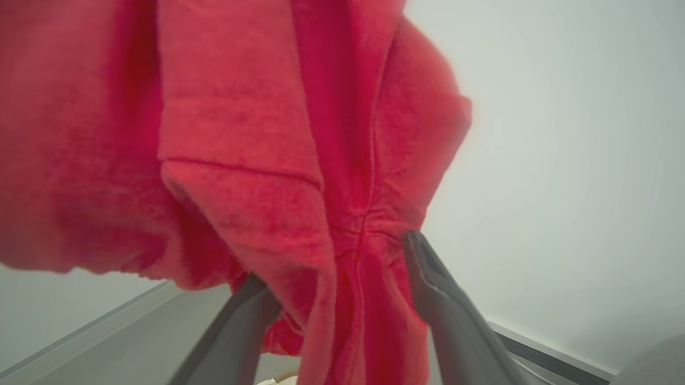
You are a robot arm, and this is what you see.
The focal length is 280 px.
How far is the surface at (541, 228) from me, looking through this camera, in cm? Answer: 50.9 centimetres
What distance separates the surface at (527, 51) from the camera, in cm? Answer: 44.1 centimetres
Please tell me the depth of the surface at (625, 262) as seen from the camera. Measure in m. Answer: 0.443 metres
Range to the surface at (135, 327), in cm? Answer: 70.7 centimetres
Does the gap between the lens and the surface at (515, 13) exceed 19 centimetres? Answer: yes
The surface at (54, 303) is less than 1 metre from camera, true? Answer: yes
